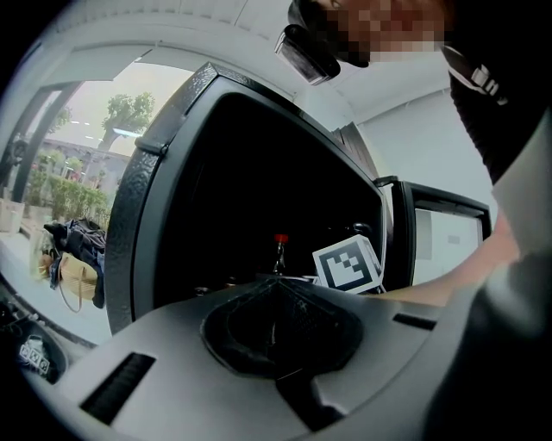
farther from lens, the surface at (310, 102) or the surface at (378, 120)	the surface at (378, 120)
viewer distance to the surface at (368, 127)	140.5 cm
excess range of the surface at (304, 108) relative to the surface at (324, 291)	90.0 cm
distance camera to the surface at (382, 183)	22.7 cm
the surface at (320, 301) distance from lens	6.7 cm
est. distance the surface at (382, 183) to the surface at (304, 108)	122.1 cm
